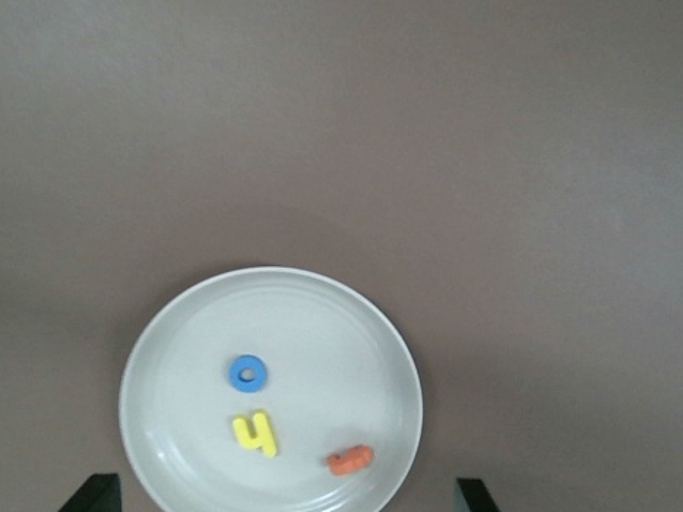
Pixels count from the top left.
closer to camera (the spot at (468, 498) vs the spot at (250, 160)) = The spot at (468, 498).
the beige plate seen at (271, 408) camera depth = 0.387m.
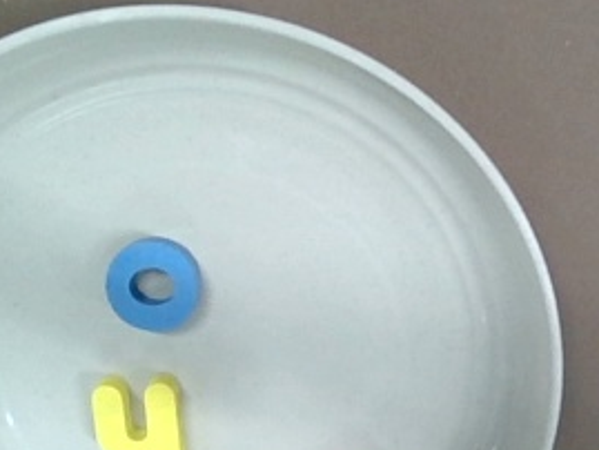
the spot at (473, 212) camera depth = 0.226m.
